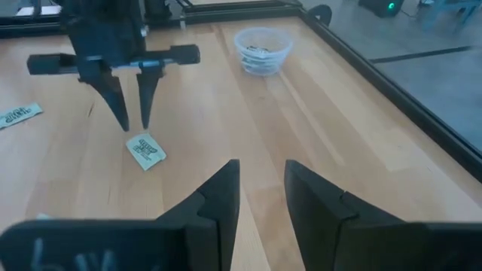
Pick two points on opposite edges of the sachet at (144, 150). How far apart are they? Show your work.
True span ≈ 3.4 cm
Edges: (134, 158), (156, 142)
Span in pixels = √((156 − 134)² + (158 − 142)²) = 27 px
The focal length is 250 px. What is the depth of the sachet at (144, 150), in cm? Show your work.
Distance from the camera = focal length × true span / span in pixels = 250 × 3.4 / 27 = 31.5 cm
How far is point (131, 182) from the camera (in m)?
0.29
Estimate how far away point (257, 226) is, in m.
0.26
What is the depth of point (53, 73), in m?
0.26
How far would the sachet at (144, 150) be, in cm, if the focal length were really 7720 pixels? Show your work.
Distance from the camera = focal length × true span / span in pixels = 7720 × 3.4 / 27 = 972.1 cm
